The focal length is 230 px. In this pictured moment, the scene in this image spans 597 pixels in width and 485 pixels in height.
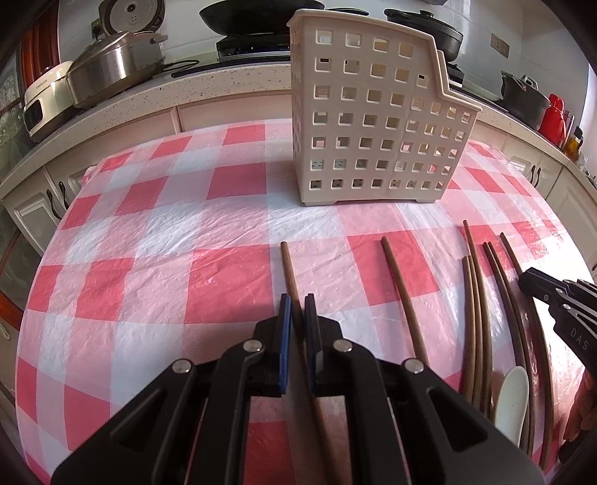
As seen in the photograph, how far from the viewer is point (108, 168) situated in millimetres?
259

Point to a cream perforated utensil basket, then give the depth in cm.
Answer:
(377, 123), 13.3 cm

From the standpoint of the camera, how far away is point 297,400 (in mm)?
98

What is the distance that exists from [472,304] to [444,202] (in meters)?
0.12

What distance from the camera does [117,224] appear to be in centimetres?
17.7

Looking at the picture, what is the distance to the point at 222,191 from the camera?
202 mm

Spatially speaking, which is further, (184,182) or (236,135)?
(236,135)

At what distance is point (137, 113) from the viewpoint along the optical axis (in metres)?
0.25

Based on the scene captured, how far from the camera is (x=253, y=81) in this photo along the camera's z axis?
0.25m

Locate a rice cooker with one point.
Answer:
[111, 71]

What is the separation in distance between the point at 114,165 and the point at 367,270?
0.38 meters

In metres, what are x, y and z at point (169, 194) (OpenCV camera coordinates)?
(-0.128, -0.051, 0.202)

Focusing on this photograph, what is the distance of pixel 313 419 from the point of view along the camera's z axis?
0.09 m

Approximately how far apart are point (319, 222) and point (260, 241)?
0.05m

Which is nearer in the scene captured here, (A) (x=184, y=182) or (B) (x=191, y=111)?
(A) (x=184, y=182)

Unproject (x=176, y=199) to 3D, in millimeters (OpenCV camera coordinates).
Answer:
(-117, -44, 197)

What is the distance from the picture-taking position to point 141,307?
0.13 meters

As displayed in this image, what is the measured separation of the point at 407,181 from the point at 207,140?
263mm

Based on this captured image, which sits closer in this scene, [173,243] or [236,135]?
[173,243]
